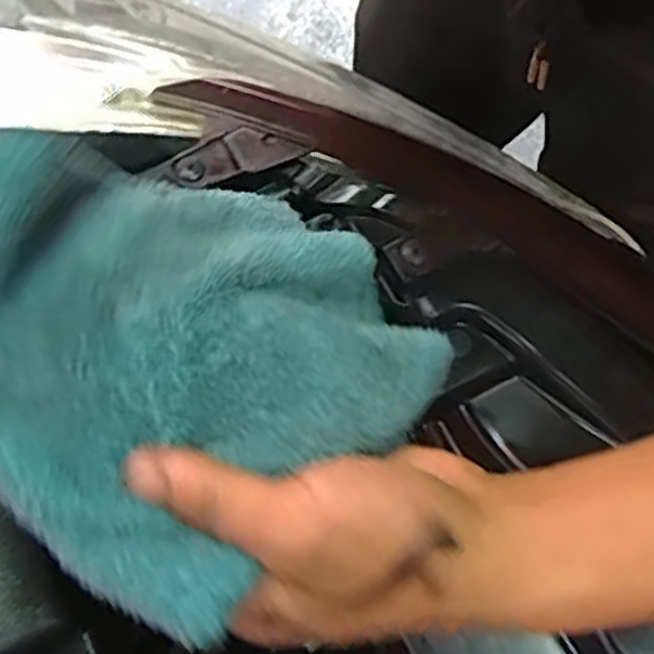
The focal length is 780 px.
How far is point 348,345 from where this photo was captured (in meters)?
0.294

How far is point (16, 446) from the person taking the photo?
245 millimetres

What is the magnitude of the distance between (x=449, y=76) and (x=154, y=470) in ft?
1.589

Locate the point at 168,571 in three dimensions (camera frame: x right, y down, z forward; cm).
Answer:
(-4.7, 7.1, 23.0)

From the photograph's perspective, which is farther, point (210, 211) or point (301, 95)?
point (301, 95)

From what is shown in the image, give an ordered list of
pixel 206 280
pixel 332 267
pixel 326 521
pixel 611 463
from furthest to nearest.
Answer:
pixel 332 267 → pixel 206 280 → pixel 611 463 → pixel 326 521

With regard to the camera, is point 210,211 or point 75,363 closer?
point 75,363

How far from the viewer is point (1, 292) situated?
27.5cm

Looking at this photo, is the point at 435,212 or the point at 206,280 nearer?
the point at 206,280

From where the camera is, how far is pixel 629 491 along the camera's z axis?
243 millimetres

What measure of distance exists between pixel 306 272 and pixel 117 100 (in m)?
0.164

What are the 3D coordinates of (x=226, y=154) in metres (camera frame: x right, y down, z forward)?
(-0.051, -0.088, 0.392)

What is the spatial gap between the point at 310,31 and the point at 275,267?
1159 mm

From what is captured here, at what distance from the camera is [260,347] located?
27.8cm

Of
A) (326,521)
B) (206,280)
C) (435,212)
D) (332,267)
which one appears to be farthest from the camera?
(435,212)

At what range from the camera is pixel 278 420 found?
0.881ft

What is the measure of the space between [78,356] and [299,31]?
121.6 cm

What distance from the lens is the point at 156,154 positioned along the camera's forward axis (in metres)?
0.405

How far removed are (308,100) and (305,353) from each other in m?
0.199

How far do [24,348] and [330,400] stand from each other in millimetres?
108

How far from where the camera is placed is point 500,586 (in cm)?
23.4

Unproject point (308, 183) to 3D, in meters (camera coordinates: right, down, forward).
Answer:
(-0.010, -0.074, 0.400)

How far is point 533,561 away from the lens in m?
0.234
